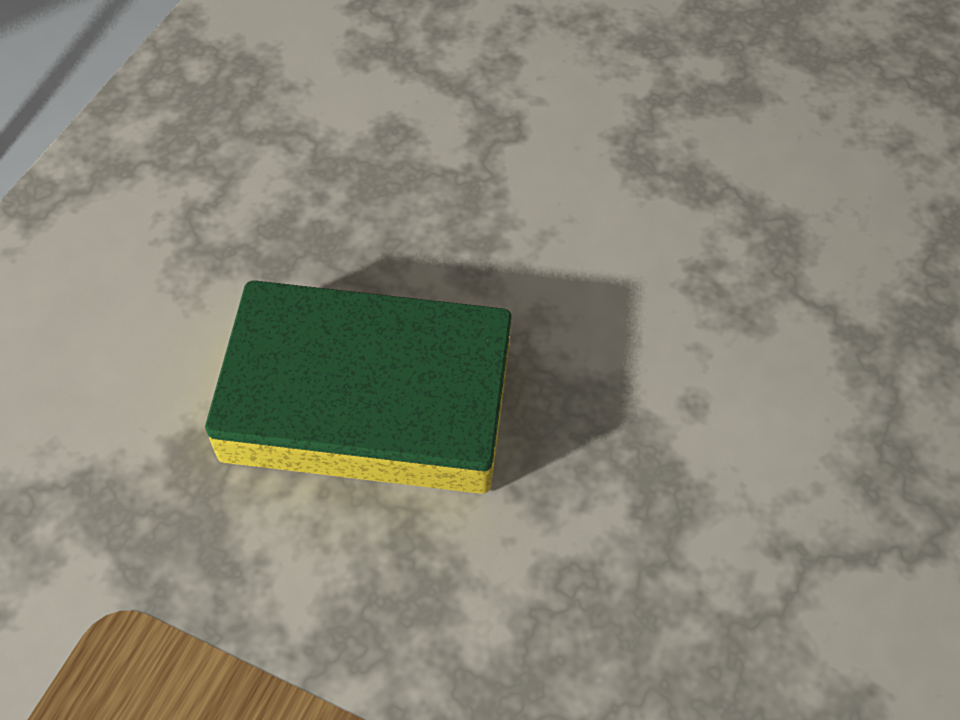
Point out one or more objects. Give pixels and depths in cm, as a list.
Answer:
- sponge (362, 386): 39.3 cm

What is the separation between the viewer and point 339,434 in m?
0.38

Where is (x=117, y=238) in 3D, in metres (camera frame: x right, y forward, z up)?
(-0.147, 0.456, 0.049)

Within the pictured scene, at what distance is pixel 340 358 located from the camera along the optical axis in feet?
1.31

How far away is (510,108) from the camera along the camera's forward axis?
0.50m

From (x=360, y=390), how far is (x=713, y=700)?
0.512 ft

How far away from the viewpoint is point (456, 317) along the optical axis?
1.341 ft

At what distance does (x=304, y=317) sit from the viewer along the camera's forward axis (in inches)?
16.05

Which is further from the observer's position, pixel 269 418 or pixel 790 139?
pixel 790 139

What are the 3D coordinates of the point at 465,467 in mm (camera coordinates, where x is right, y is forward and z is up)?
(-5, 382, -36)

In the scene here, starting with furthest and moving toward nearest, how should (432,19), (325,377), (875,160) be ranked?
(432,19), (875,160), (325,377)

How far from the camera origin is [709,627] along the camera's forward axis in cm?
37.7

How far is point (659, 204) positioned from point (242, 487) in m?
0.21

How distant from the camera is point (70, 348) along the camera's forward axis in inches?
16.87

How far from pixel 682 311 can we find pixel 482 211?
0.303 feet

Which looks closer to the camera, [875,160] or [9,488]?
[9,488]

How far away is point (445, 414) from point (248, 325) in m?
0.08

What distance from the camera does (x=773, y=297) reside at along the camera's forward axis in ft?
1.47
